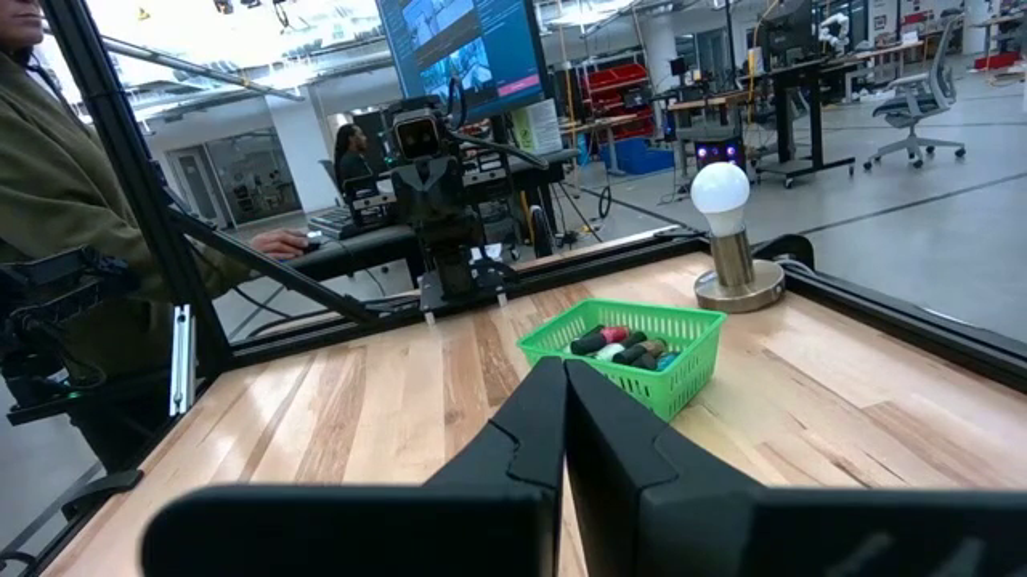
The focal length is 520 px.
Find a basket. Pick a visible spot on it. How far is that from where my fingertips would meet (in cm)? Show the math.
Where the fingertips would meet: at (562, 379), depth: about 10.9 cm
Basket: at (676, 383), depth: about 40.1 cm
Ahead = object depth - fingertip depth = 40.1 - 10.9 = 29.2 cm
Right of the fingertips: about 11.6 cm
Down from the fingertips: about 5.3 cm
Total distance = sqrt(ahead^2 + right^2 + down^2) = sqrt(29.2^2 + 11.6^2 + 5.3^2) = 31.9 cm
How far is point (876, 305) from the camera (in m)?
0.480
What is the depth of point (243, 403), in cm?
61.6
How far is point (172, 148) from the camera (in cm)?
416.3
